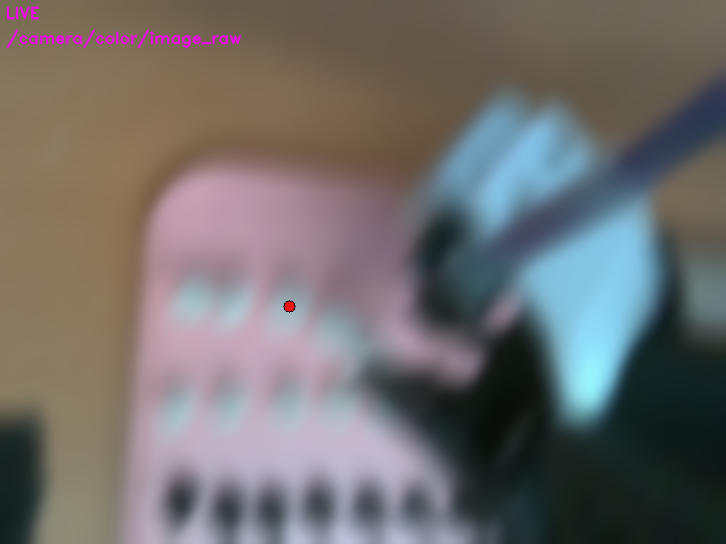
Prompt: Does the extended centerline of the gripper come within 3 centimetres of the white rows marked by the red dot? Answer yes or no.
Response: no

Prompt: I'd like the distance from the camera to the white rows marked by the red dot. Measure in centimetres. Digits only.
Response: 25.5

